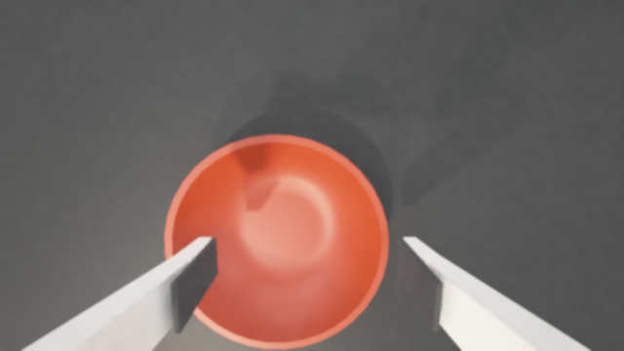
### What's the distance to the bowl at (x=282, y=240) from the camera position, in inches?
The camera is 5.6 inches from the bowl at (x=282, y=240).

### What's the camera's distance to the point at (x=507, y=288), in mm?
153 millimeters from the camera.

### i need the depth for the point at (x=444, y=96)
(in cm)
It's 13.9 centimeters away.

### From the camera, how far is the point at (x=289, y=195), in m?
That's 0.140 meters.

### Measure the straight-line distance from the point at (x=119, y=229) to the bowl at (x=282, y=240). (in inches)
3.5 inches

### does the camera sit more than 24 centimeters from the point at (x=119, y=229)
no

